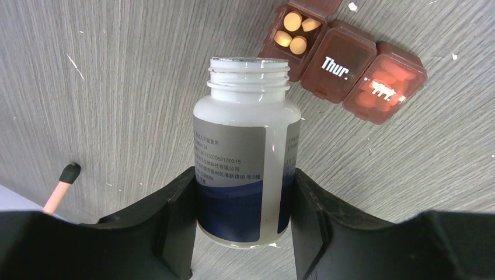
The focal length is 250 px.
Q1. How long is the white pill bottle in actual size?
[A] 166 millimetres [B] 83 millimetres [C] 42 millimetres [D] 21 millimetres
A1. [B]

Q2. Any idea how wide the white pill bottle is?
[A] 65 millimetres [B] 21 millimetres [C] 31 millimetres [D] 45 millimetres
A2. [D]

